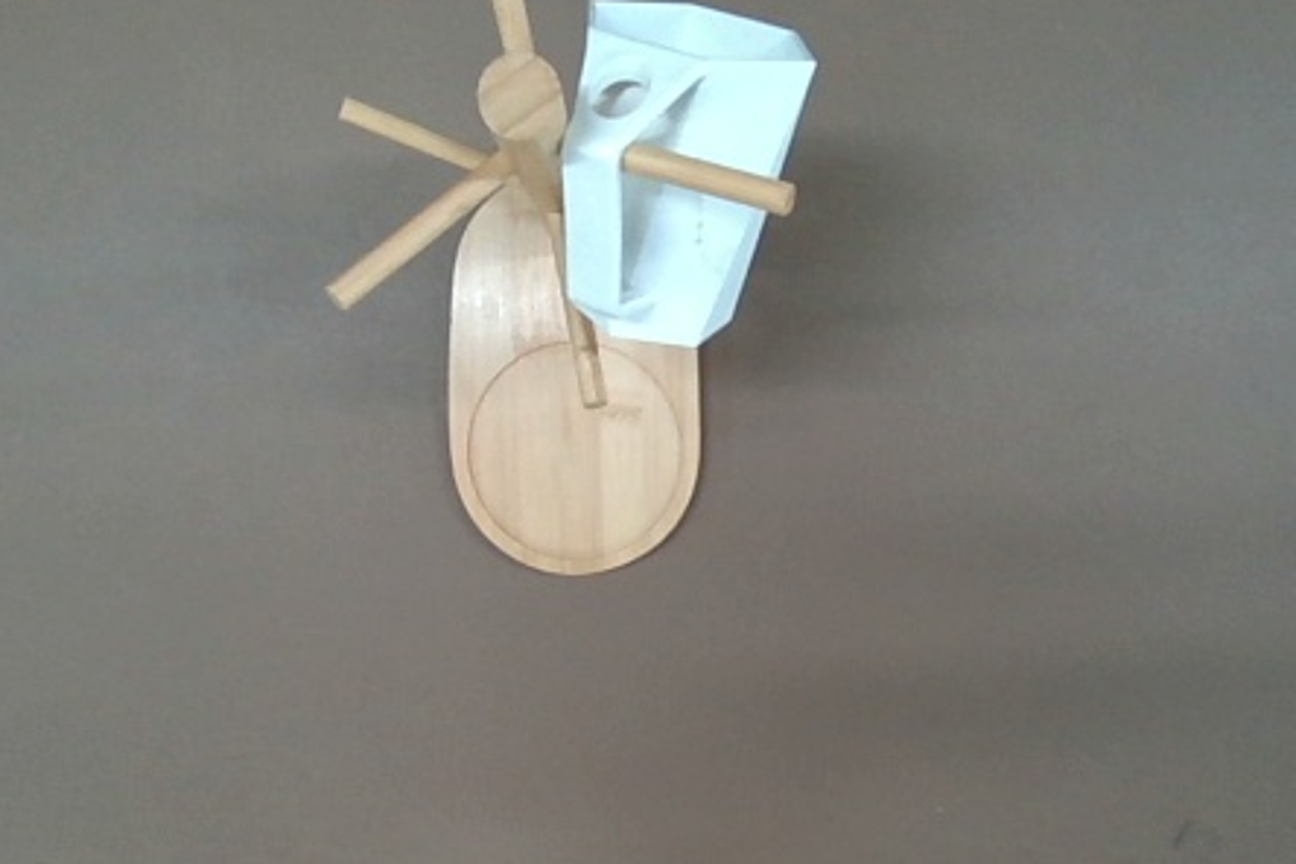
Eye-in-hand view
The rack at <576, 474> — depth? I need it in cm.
62.7 cm

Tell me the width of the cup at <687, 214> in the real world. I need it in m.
0.068 m

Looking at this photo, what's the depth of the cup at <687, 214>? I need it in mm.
383 mm

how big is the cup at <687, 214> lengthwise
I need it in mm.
111 mm

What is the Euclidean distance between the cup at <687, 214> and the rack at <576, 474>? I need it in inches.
10.1 in

